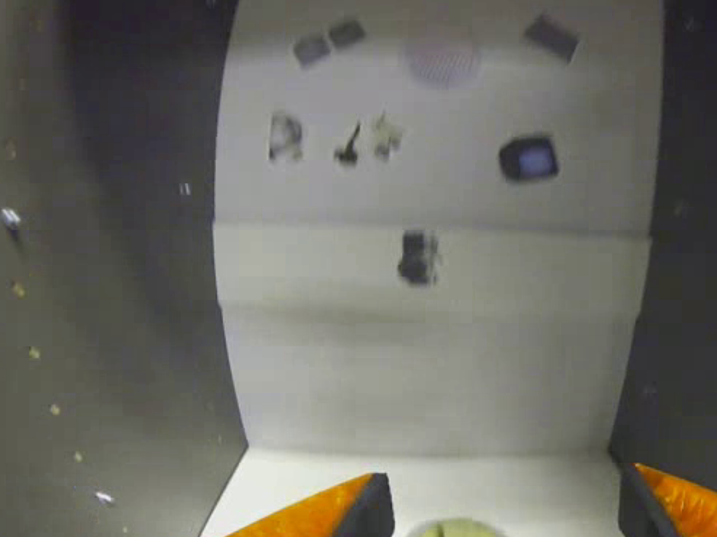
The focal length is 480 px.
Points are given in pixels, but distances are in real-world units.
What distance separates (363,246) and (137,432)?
217 mm

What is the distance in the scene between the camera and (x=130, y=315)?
0.261 m

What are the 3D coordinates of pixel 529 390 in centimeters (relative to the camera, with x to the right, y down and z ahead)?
(13.6, 11.7, 36.2)

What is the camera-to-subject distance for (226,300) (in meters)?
0.377

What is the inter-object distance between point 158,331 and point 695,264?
13.85 inches

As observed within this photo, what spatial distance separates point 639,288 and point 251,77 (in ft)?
1.198

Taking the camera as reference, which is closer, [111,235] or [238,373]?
[111,235]

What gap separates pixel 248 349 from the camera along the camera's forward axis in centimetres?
38.4

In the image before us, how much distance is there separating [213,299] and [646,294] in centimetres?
34.1

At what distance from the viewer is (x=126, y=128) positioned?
0.245m

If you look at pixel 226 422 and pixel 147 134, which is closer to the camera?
pixel 147 134

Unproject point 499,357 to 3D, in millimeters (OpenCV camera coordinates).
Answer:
(109, 81, 359)

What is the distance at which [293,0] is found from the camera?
33.0cm

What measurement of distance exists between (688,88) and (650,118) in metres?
0.053

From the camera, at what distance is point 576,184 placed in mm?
329

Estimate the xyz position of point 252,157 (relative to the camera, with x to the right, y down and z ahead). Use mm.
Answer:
(-86, -96, 359)

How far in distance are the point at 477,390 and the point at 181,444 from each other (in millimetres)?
236

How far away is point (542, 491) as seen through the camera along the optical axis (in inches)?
12.66

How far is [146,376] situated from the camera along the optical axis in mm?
273

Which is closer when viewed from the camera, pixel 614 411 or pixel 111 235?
pixel 111 235

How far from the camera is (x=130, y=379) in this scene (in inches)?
10.02
